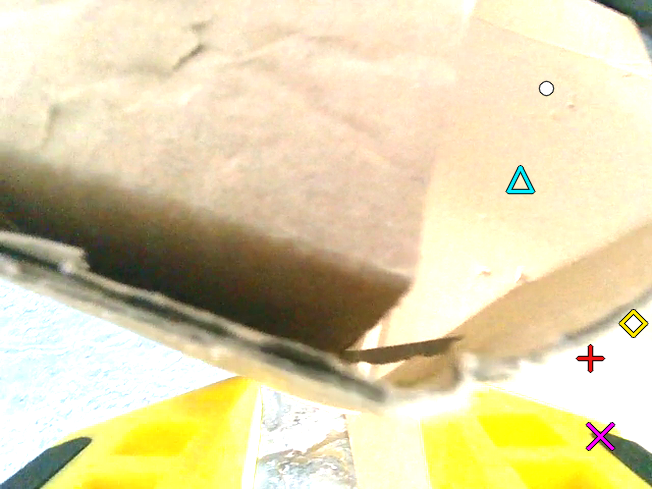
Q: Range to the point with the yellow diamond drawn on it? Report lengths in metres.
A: That's 0.209 meters.
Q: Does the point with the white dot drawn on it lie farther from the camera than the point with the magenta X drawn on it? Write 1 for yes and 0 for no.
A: 1
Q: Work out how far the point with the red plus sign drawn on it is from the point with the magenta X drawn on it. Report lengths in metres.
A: I'd say 0.166 meters.
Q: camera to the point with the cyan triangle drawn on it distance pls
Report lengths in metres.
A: 0.234 meters.
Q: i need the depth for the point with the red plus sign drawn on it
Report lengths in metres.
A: Around 0.199 meters.
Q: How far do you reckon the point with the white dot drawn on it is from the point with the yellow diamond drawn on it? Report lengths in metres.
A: ~0.156 meters
